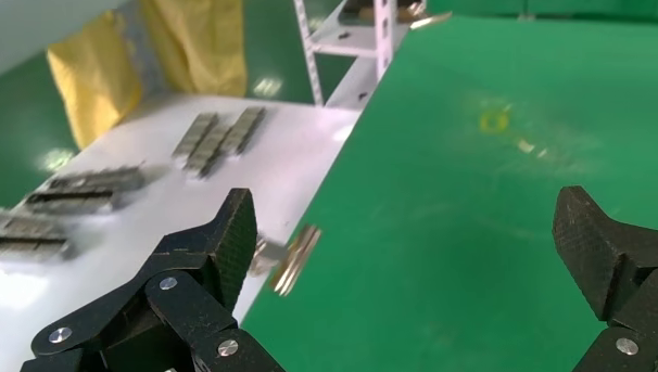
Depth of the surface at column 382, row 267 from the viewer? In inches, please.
Close to 15.0 in.
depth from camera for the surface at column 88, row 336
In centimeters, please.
About 9.7 cm.
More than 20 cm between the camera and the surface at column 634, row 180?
yes
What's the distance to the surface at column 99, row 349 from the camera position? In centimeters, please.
About 9.9 cm.
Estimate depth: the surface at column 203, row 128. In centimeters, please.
66.3 cm.
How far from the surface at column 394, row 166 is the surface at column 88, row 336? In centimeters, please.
Roughly 38.6 cm in a straight line.
